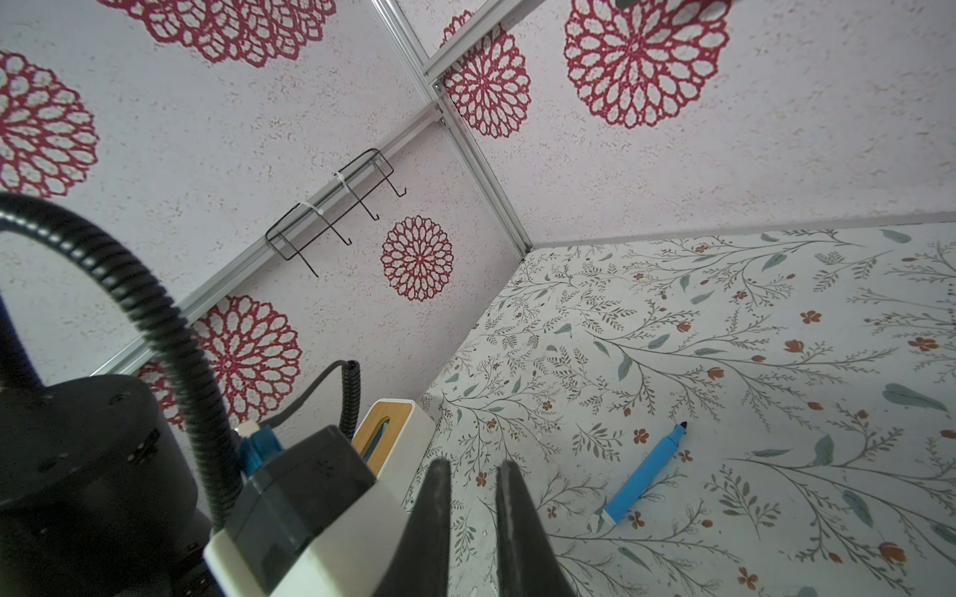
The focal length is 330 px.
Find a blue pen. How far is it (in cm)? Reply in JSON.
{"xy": [646, 473], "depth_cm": 32.8}
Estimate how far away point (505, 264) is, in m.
0.863
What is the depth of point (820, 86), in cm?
36.9
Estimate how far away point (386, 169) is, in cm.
63.5
